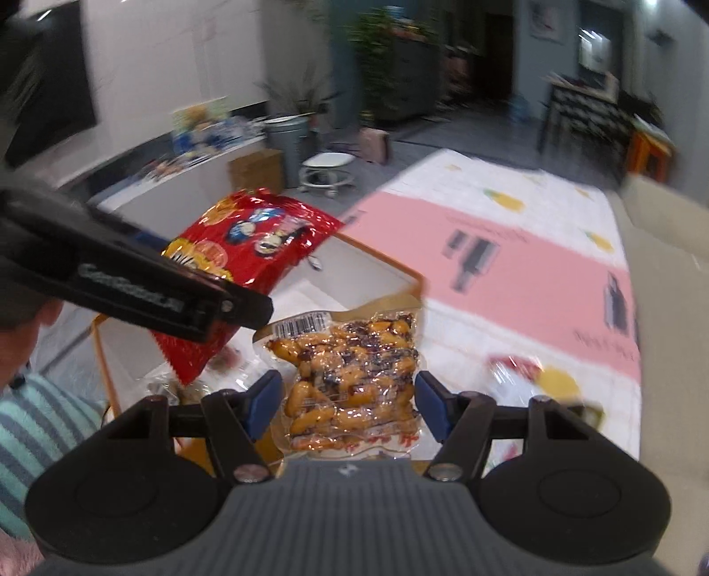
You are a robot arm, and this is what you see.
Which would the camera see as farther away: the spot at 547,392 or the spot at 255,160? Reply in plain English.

My answer is the spot at 255,160.

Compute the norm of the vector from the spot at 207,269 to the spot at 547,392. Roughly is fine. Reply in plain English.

Just about 37 centimeters.

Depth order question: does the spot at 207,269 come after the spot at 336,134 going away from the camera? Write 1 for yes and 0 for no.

0

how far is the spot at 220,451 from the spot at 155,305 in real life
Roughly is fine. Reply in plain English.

About 6 centimeters.

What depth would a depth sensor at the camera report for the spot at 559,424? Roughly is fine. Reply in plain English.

The spot at 559,424 sits about 7 centimeters away.

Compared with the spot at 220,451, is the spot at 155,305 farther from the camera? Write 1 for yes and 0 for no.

1

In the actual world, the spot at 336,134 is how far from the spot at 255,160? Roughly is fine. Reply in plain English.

It comes to 131 centimeters.

